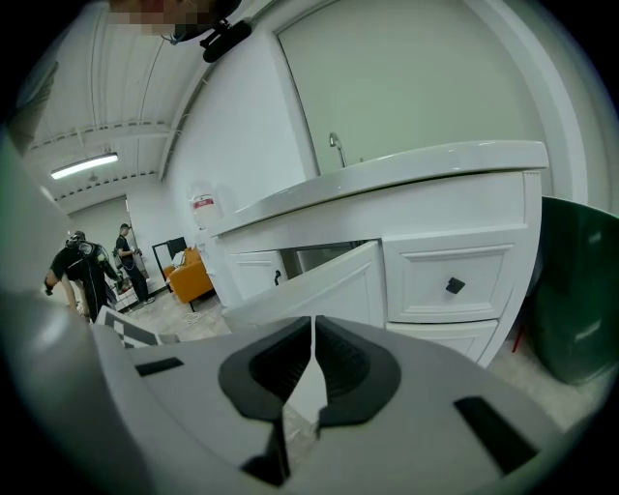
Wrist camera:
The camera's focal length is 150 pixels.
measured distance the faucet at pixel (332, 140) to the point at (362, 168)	16.2 inches
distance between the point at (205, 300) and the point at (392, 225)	94.4 inches
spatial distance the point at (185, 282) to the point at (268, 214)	74.1 inches
